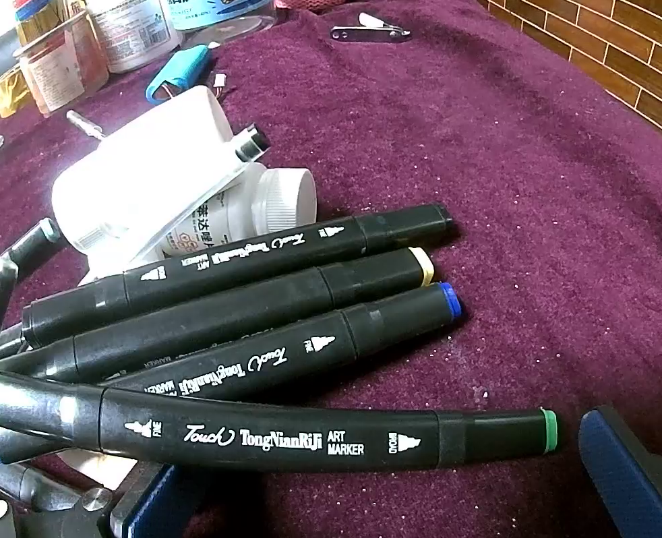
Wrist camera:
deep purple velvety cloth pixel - [567, 173]
